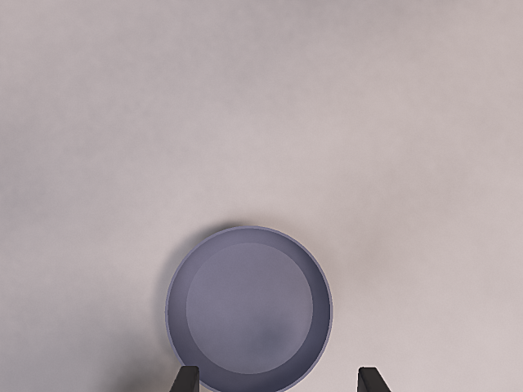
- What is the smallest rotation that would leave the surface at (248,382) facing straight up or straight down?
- 54 deg
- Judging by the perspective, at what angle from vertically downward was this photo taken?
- 10 deg
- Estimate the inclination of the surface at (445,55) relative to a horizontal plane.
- 0 deg
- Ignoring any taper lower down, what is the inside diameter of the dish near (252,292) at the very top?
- 9.4 centimeters
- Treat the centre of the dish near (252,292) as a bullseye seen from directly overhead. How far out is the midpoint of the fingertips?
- 3.0 centimeters
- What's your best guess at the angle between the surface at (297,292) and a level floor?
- 0 deg
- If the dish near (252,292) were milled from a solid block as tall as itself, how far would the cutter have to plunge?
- 1.6 centimeters
